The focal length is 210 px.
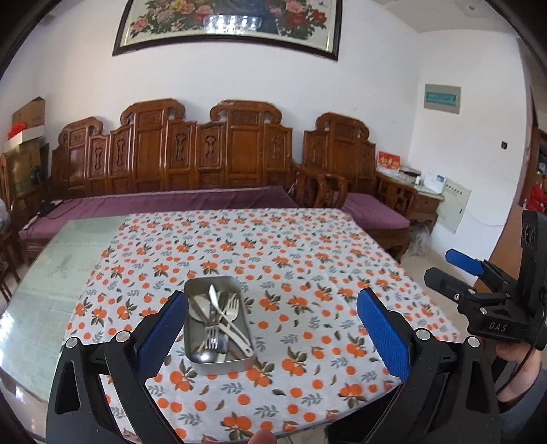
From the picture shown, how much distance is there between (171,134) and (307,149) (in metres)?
1.036

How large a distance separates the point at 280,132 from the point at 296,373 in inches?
59.22

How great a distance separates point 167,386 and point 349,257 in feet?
2.070

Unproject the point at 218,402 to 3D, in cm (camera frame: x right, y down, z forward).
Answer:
(-9.1, 28.1, 25.3)

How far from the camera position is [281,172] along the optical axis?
5.008ft

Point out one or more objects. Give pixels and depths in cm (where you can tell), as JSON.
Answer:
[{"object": "metal fork", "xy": [212, 336], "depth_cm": 34.5}, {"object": "metal tin", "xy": [219, 367], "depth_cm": 28.5}, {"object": "glass tabletop", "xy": [51, 273]}, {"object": "white plastic fork", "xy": [232, 313], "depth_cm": 42.0}, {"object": "white plastic knife", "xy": [214, 295], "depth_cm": 41.0}, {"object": "orange-print tablecloth", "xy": [308, 273], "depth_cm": 57.8}]

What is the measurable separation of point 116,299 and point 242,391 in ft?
1.206

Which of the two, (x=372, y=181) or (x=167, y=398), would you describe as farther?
(x=372, y=181)

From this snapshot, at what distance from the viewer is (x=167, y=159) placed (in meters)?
1.295

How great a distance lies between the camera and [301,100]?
140.4cm

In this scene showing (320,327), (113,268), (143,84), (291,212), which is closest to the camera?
(320,327)

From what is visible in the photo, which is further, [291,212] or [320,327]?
[291,212]

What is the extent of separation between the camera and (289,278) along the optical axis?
0.554 meters

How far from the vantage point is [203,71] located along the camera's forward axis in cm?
113.2

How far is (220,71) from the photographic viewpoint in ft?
3.824

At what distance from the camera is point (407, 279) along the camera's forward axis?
57.9 cm

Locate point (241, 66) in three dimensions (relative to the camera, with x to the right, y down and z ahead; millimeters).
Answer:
(-233, -1221, 1178)

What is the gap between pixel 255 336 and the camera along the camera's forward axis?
38.7 centimetres
